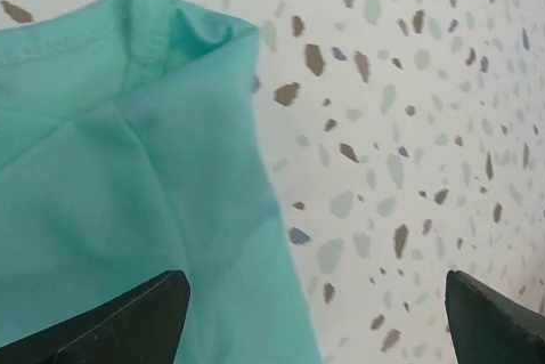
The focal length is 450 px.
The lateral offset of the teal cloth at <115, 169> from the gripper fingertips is 88 mm left.
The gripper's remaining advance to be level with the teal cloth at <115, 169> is 58 mm.
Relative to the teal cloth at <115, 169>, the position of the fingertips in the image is lower.
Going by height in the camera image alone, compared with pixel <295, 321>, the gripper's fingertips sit higher.
